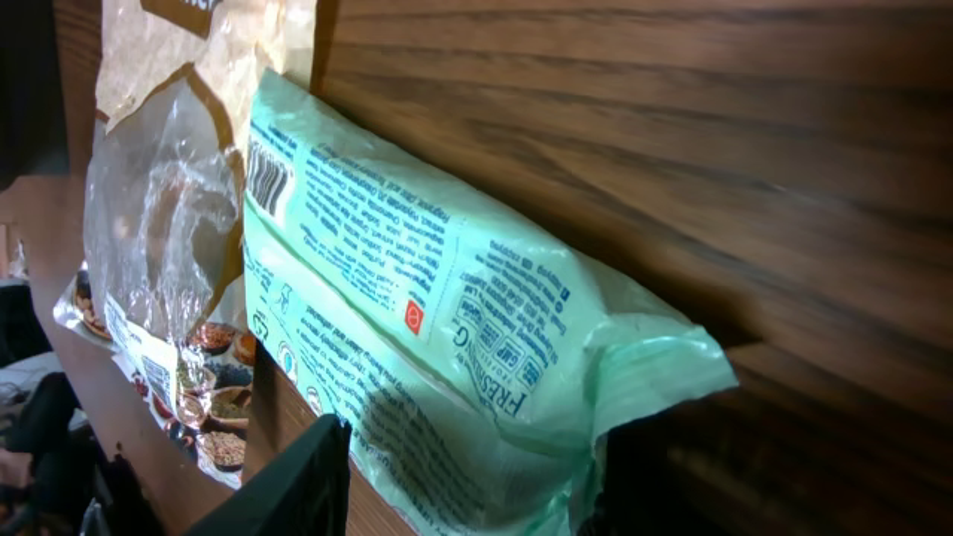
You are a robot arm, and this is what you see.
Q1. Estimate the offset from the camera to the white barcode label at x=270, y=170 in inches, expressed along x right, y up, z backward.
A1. [-2.1, 1.0, -4.9]

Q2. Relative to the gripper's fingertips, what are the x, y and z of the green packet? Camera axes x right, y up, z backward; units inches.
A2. [-0.2, 0.9, 0.1]

